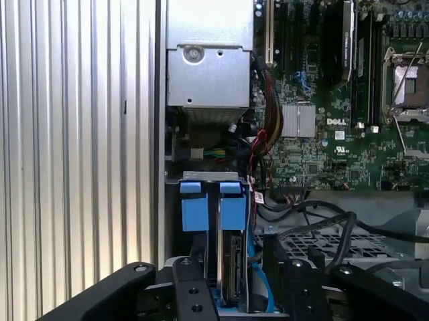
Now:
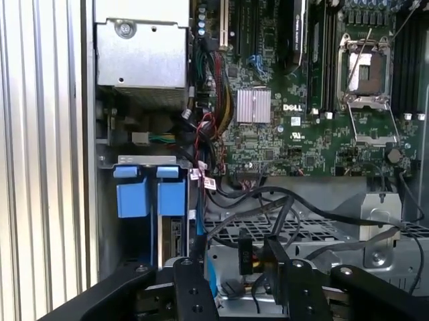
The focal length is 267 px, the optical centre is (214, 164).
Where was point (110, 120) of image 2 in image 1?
[174, 137]
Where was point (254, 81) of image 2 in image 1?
[298, 97]
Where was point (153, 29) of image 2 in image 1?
[220, 53]
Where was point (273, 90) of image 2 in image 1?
[316, 105]
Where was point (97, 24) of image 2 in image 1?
[169, 50]
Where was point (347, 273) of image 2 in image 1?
on the gripper
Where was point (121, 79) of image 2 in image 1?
[189, 100]
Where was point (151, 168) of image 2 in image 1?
[212, 184]
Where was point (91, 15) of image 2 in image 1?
[164, 42]
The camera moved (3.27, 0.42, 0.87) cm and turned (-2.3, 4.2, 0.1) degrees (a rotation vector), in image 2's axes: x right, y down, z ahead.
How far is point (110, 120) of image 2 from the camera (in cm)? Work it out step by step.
In image 1: (174, 137)
Lens distortion: small
Without the rotation = (174, 137) rotated by (2.3, -4.2, -0.1) degrees = (153, 126)
Parallax in x = 153 - 110 = 43 px
Pixels from centre = 153 - 214 = -61 px
Depth = (focal length × move right - pixels from centre × move ahead) / parallax = (267 × 3.27 - (-61) × 0.87) / 43 = (873.09 - (-53.07)) / 43 = 926.16 / 43 = 21.5 cm
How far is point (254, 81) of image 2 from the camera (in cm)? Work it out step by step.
In image 1: (298, 97)
Lens distortion: small
Without the rotation = (298, 97) rotated by (2.3, -4.2, -0.1) degrees = (278, 87)
Parallax in x = 278 - 254 = 24 px
Pixels from centre = 278 - 214 = 64 px
Depth = (focal length × move right - pixels from centre × move ahead) / parallax = (267 × 3.27 - 64 × 0.87) / 24 = (873.09 - 55.68) / 24 = 817.41 / 24 = 34.1 cm
